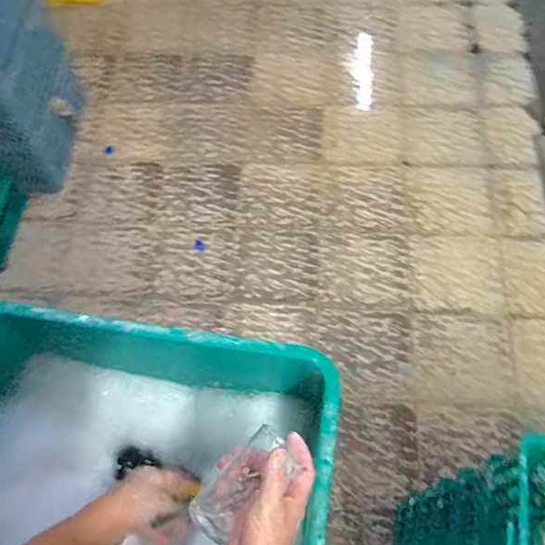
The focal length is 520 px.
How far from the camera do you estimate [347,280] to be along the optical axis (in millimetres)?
1780

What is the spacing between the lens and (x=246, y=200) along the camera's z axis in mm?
1956

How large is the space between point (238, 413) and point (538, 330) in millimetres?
1266

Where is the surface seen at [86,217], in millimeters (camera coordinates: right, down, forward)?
(-676, -198, 1862)

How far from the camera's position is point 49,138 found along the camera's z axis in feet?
6.073

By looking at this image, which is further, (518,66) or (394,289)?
(518,66)

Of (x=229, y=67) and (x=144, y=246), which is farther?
(x=229, y=67)

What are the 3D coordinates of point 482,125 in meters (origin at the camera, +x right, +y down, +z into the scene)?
(0.795, -0.552, 2.091)

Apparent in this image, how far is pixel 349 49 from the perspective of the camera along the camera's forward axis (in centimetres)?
237.2

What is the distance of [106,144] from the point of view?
2083 mm

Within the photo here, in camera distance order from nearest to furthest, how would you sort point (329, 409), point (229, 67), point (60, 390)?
point (329, 409) → point (60, 390) → point (229, 67)

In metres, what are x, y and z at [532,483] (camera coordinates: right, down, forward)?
(0.350, 0.286, 0.702)

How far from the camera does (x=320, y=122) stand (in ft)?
6.965

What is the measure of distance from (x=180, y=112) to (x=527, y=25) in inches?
62.19

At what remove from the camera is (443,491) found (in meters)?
1.065

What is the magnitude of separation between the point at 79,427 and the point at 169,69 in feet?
6.136

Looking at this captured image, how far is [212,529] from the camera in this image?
51.3cm

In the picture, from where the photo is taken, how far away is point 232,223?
191.6cm

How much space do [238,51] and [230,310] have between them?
127.1cm

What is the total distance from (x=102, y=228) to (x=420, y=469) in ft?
4.388

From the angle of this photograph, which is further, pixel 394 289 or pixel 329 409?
pixel 394 289

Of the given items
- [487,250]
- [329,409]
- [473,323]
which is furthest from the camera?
[487,250]

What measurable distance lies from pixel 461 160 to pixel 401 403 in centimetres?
100.0
